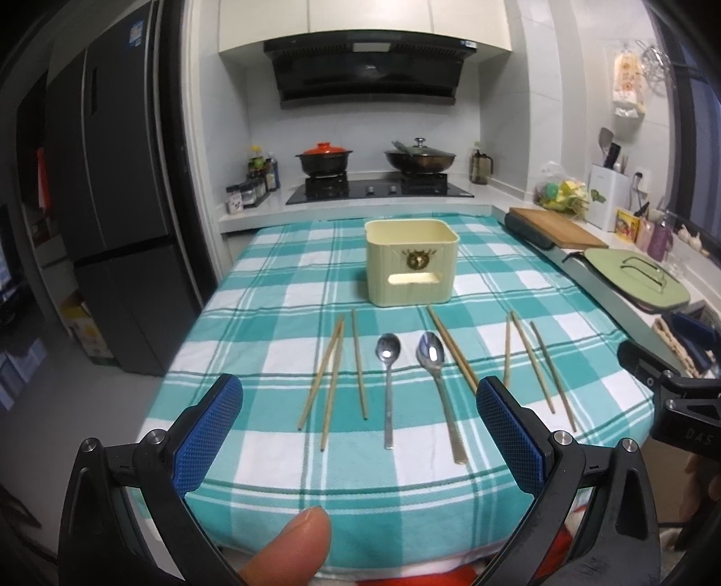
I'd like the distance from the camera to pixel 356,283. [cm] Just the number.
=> 58.8
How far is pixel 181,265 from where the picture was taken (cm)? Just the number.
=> 92.4
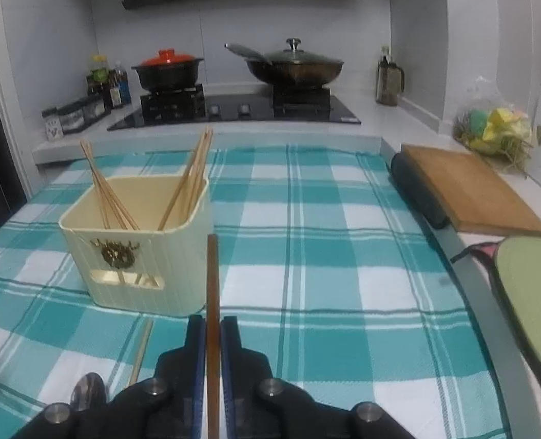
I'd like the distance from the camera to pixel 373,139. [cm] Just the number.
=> 76.2
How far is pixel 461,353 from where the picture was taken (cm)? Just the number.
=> 30.0
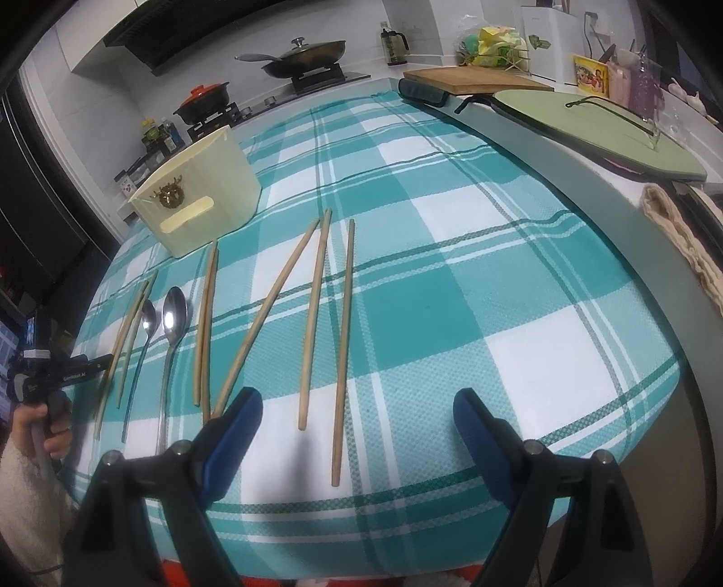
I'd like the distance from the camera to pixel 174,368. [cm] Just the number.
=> 23.0
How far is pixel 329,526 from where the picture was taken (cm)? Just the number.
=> 12.3
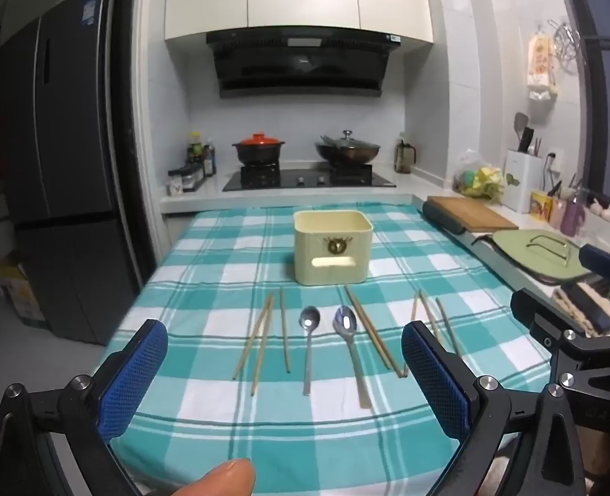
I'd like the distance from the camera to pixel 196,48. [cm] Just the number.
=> 109.9
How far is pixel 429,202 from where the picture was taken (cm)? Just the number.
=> 95.1
